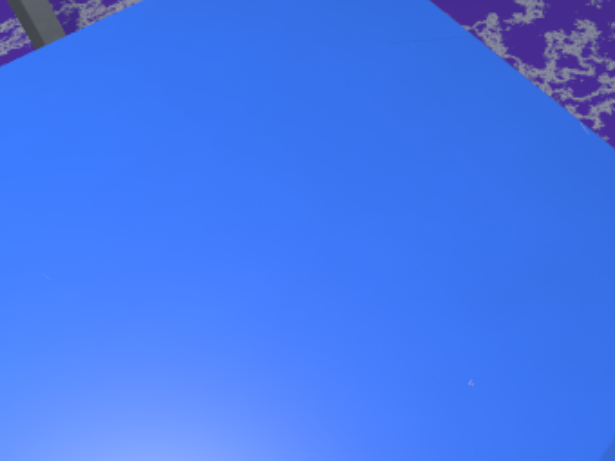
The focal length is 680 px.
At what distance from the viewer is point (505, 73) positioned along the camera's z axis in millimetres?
281

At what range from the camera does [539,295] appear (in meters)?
0.222

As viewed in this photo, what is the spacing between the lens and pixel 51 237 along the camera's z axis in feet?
0.843

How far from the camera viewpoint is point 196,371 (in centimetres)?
22.1

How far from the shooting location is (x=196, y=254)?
0.246 metres

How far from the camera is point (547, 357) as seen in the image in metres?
0.210
